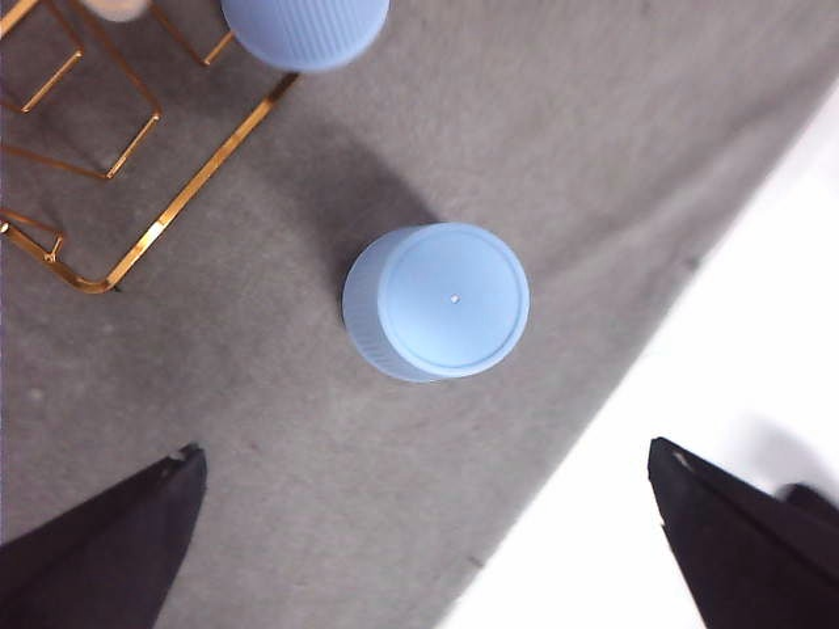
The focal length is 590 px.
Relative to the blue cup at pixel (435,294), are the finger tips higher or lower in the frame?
lower
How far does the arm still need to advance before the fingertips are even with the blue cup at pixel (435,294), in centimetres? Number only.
9.9
